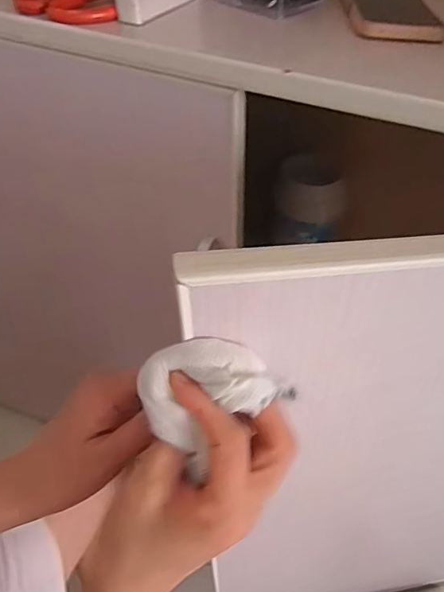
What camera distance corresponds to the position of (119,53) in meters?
0.382

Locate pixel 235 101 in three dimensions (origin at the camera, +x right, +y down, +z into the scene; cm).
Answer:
(1.9, -15.1, 36.8)

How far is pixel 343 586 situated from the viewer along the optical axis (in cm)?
68.2

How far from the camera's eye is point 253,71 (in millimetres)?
337

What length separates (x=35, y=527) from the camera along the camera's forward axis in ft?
1.673

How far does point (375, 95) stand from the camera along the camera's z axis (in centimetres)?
30.2

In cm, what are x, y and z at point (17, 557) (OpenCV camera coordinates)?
(-18.7, 25.6, 49.5)

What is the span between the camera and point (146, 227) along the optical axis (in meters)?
0.917

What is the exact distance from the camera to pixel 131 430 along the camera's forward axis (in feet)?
0.901

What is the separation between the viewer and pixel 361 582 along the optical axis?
0.672m

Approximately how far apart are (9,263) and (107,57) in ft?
2.016

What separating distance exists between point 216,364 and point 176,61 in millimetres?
251

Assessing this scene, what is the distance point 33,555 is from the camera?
0.502 m

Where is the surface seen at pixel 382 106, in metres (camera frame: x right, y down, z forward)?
(0.114, -0.129, 0.305)
